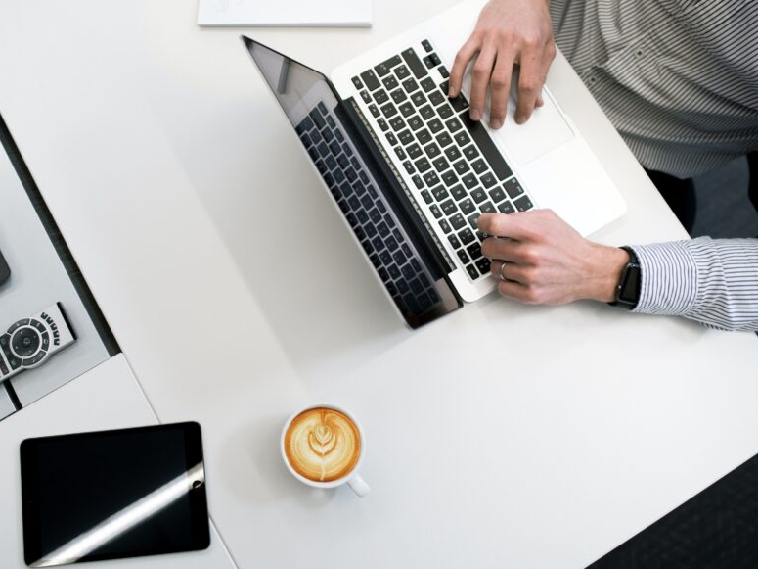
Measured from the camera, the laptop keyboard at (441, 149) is 93.2 cm away.
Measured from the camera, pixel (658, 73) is 105.0 cm away.
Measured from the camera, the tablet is 90.2 cm away.
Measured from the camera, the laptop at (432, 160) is 92.9 cm away.
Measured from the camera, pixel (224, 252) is 95.2 cm away.
